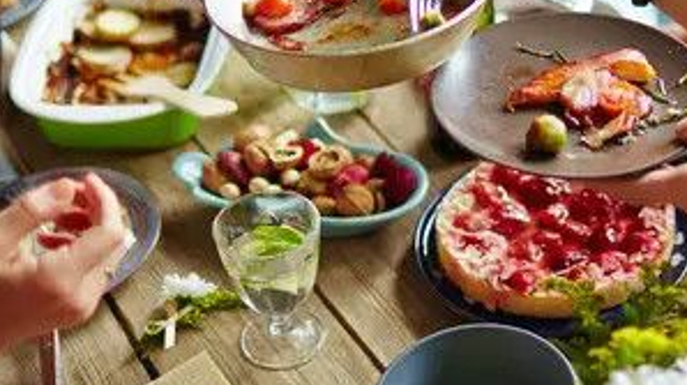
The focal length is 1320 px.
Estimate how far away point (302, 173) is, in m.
1.599
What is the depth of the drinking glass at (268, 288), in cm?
143.5
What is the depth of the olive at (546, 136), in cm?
143.8
